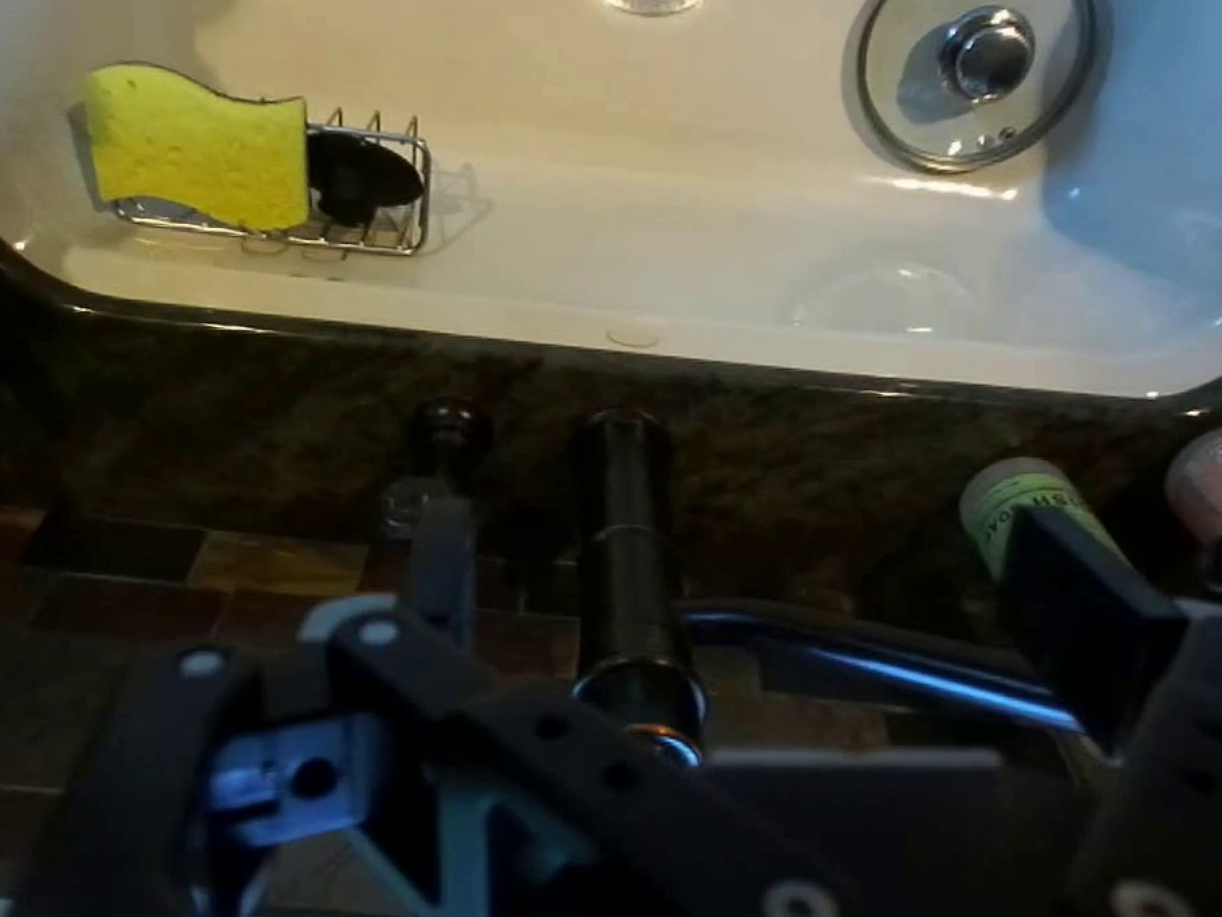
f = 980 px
In a horizontally mirrored copy of this shot, the yellow sponge sits on which side of the lid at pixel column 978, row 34, right or left?
right

If the image were rotated 180 degrees in its own plane, which side of the yellow sponge would the lid be on, right or left?
left

